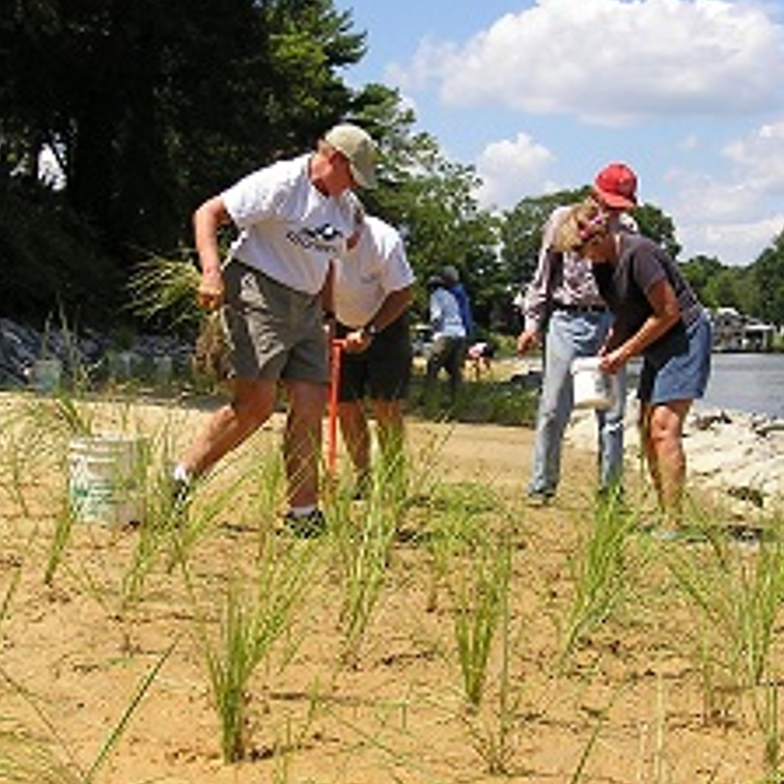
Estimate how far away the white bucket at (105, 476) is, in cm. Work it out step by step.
Edges: (107, 436), (107, 527)
True size ≈ 29.7 cm
Apparent size = 527 − 436 = 91 px
Focal length ≈ 1520 px
Depth = focal length × true size / apparent size = 1520 × 29.7 / 91 = 496.1 cm
